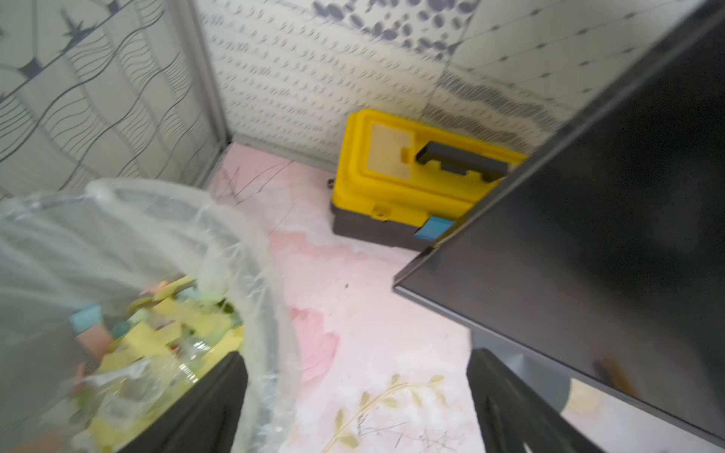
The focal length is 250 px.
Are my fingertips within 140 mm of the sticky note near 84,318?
No.

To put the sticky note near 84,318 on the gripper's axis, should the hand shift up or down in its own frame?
Down.

